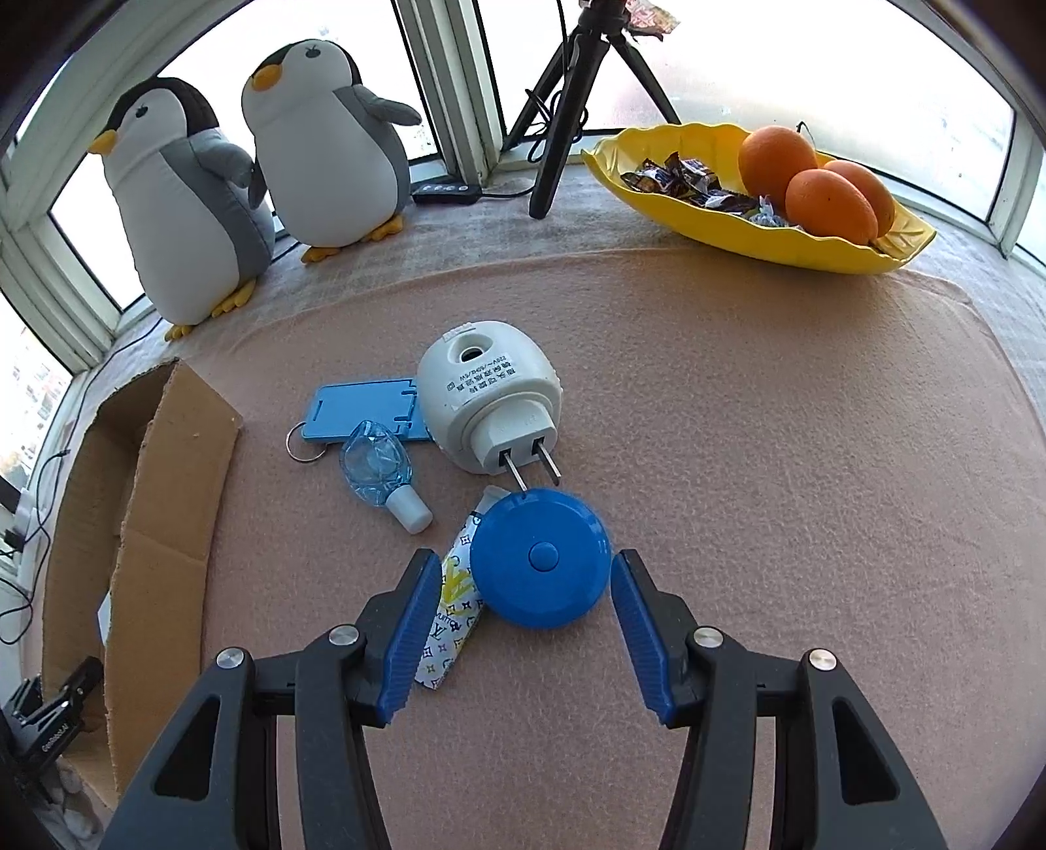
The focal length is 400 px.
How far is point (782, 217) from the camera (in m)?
0.211
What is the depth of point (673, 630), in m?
0.078
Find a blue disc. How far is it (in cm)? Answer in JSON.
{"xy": [539, 556], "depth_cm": 13.1}
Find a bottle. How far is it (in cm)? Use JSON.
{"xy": [376, 464], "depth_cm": 16.3}
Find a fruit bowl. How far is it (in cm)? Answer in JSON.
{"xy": [786, 246], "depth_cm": 16.3}
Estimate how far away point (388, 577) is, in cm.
15.4
